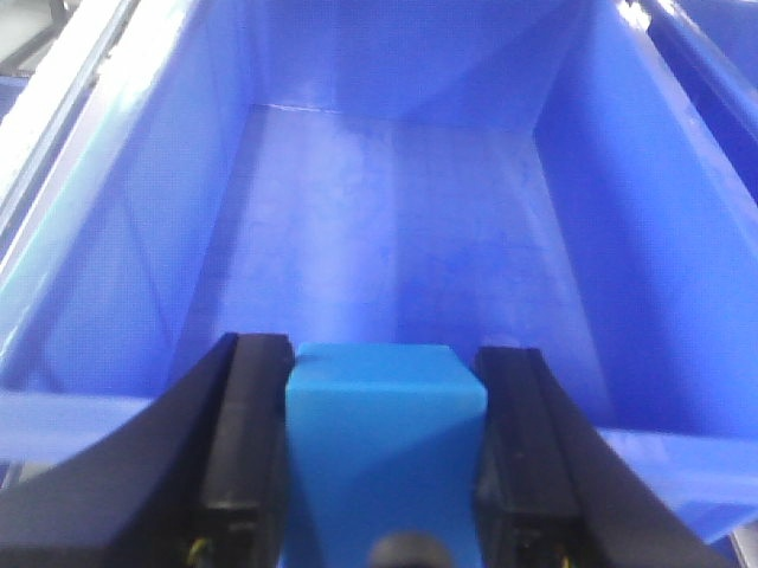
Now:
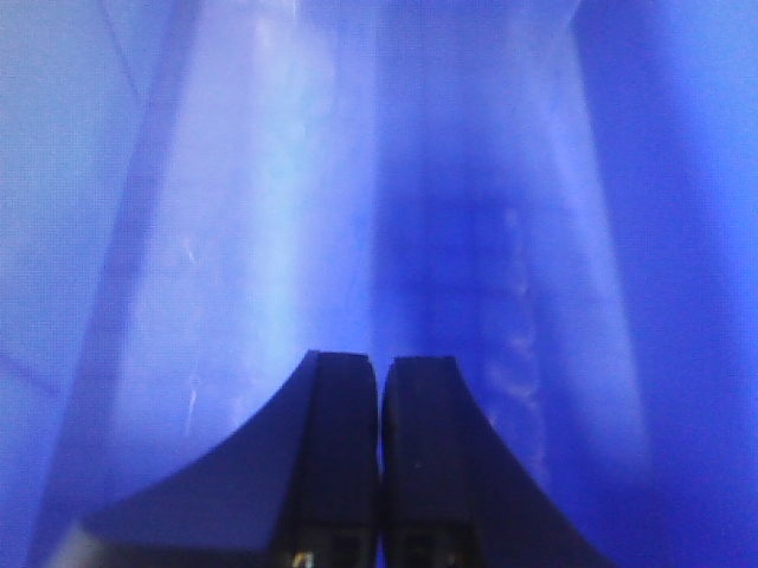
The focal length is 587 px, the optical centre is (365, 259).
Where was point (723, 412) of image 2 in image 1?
[648, 345]
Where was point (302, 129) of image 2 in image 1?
[341, 192]
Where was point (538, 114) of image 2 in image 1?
[512, 188]
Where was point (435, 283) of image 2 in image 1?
[441, 289]
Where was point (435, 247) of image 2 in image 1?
[440, 267]
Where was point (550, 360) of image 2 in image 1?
[529, 341]
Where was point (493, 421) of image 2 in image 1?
hidden
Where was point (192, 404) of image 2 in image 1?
hidden
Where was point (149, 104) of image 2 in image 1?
[233, 174]
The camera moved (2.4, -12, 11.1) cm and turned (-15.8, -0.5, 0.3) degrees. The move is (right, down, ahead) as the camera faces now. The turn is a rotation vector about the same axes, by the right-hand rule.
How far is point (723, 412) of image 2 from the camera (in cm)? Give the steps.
Same point in image 1: (648, 345)
Lens distortion: small
Without the rotation = (648, 345) rotated by (15.8, 0.5, -0.3) degrees = (654, 181)
Disparity in y = 181 - 412 = -231 px
Pixels from centre = 181 - 259 = -78 px
Depth = (focal length * move down - pixels from centre * move ahead) / disparity = (587 * (-12) - (-78) * 11.1) / (-231) = (-7044 - (-865.8)) / (-231) = -6178.2 / (-231) = 26.7 cm
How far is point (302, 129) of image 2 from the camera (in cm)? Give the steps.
Same point in image 1: (341, 192)
Lens distortion: small
Without the rotation = (341, 192) rotated by (15.8, 0.5, -0.3) degrees = (344, 18)
Disparity in y = 18 - 129 = -111 px
Pixels from centre = 18 - 259 = -241 px
Depth = (focal length * move down - pixels from centre * move ahead) / disparity = (587 * (-12) - (-241) * 11.1) / (-111) = (-7044 - (-2675.1)) / (-111) = -4368.9 / (-111) = 39.4 cm
